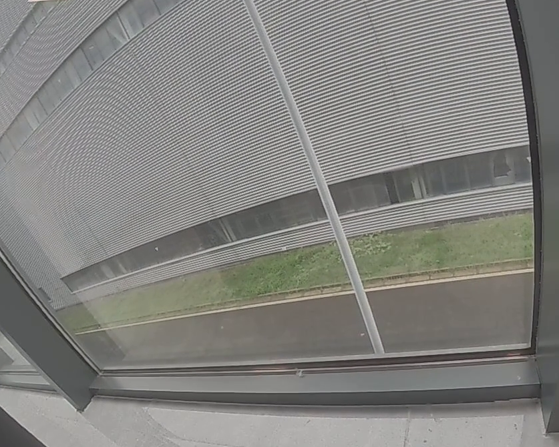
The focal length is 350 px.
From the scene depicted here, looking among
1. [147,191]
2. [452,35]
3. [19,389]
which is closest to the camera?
[452,35]

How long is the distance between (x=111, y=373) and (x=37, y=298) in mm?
382

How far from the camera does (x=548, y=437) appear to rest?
0.407 meters

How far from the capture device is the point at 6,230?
0.958 m

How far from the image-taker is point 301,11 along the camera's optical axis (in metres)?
0.469

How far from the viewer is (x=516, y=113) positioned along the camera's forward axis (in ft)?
1.367

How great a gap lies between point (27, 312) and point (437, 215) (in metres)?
1.260

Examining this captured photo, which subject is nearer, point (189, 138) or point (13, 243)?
point (189, 138)

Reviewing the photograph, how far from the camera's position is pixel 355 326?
669 millimetres

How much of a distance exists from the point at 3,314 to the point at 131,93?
0.887m

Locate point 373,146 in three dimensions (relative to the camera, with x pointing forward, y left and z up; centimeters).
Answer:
(51.5, -13.6, 11.8)

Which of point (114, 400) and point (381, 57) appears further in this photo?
point (114, 400)

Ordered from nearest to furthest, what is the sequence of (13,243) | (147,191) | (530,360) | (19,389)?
(530,360)
(147,191)
(13,243)
(19,389)

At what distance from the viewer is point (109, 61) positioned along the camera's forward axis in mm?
596

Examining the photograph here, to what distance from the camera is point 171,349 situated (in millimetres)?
936

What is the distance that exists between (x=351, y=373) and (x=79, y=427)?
100.6 centimetres

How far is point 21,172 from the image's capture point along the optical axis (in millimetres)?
810

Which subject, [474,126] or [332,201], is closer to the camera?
[474,126]

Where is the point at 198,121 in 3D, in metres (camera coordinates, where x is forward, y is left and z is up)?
(0.596, 0.135, 0.175)

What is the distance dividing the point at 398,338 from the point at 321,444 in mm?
272

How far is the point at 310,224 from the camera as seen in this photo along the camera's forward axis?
0.609 metres

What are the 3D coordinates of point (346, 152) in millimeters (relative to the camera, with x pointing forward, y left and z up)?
(534, -100, 110)

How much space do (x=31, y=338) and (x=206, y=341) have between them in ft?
2.265
